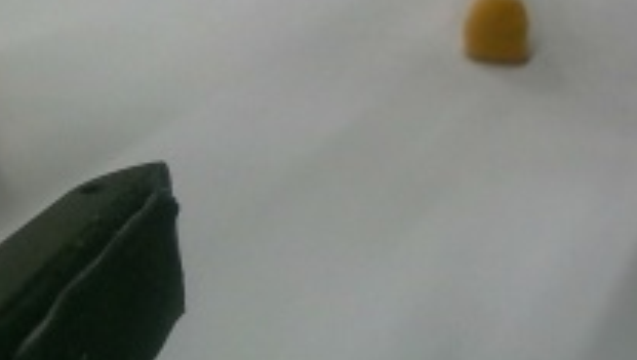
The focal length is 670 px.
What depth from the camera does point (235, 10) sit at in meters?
0.31

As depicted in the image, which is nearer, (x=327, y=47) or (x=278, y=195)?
(x=278, y=195)

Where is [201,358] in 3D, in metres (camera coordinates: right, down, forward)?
(-0.030, 0.047, 0.187)

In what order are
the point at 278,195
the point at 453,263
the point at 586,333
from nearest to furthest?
the point at 586,333 → the point at 453,263 → the point at 278,195

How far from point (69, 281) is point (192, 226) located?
0.486ft

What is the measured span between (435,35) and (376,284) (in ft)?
0.47

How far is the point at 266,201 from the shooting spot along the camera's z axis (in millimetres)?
227

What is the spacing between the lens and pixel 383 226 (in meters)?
0.22

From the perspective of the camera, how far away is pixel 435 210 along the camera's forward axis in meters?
0.22

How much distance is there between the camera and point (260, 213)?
0.22 m

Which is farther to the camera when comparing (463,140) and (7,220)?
(463,140)

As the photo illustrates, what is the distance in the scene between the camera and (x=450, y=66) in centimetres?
28.1

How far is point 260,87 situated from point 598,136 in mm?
135

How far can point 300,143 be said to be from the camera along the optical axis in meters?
0.25

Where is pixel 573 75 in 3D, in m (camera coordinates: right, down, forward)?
(0.111, -0.045, 0.276)

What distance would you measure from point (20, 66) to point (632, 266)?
243 millimetres

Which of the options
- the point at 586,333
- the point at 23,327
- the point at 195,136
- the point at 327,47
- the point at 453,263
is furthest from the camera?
the point at 327,47

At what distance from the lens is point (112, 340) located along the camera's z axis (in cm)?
8.0

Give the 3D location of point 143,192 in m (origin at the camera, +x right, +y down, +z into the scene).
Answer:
(-0.021, 0.001, 0.088)

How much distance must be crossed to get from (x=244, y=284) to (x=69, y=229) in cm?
12.8

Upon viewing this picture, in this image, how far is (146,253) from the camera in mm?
86

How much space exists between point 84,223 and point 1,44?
0.25m

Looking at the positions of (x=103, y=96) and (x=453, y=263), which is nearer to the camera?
(x=453, y=263)
